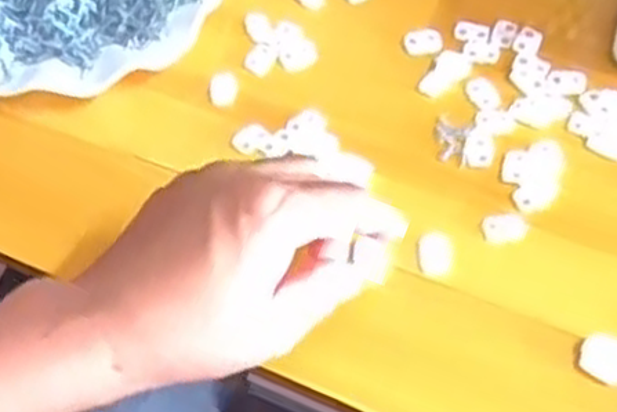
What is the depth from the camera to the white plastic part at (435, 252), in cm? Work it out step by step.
Opposite edges: (434, 231), (434, 278)
Physical size across the view ≈ 2.2 cm
Size in the image = 278 − 231 = 47 px
Focal length ≈ 960 px
Distance from the camera = focal length × physical size / size in the image = 960 × 2.2 / 47 = 44.9 cm
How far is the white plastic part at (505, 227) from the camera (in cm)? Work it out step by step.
Opposite edges: (482, 231), (528, 226)
Physical size across the view ≈ 2.3 cm
Size in the image = √((528 − 482)² + (231 − 226)²) = 46 px
Distance from the camera = focal length × physical size / size in the image = 960 × 2.3 / 46 = 48.0 cm
